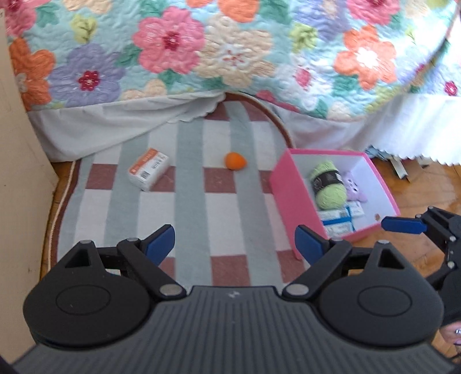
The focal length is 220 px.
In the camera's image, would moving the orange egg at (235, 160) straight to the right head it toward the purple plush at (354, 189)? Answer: yes
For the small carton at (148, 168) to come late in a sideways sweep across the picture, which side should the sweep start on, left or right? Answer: right
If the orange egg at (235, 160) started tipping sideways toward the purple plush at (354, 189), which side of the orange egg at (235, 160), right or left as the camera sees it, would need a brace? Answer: right
